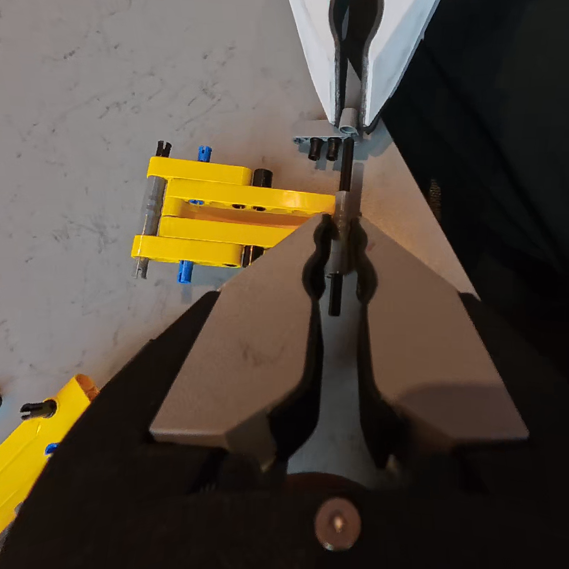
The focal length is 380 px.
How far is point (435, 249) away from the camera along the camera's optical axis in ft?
0.469

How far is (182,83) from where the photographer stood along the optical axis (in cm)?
19.9

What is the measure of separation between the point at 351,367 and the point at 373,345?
2.73 inches

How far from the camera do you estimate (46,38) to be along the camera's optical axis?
0.237 meters

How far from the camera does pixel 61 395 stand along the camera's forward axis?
0.476ft

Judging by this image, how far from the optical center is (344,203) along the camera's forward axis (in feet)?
0.465

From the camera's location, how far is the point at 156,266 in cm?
18.3

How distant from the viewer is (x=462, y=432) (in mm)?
63

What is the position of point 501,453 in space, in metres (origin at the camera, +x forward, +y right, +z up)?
(0.059, 0.035, -0.027)

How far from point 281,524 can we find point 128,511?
23mm

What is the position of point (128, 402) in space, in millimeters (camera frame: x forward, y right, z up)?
(76, -27, -21)

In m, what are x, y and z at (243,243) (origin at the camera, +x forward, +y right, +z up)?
(0.147, -0.014, 0.016)

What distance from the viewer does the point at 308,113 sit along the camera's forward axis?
0.173m

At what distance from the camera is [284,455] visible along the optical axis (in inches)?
3.08
